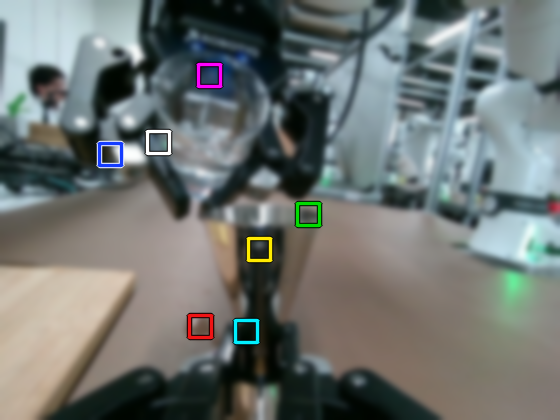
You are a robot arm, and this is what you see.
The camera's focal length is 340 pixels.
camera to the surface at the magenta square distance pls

18.6 cm.

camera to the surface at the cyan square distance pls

13.5 cm.

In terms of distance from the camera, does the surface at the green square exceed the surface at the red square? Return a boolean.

False

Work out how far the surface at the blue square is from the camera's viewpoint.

18.5 cm.

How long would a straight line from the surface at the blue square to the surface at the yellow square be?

11.6 cm.

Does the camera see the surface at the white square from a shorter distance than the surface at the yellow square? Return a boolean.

False

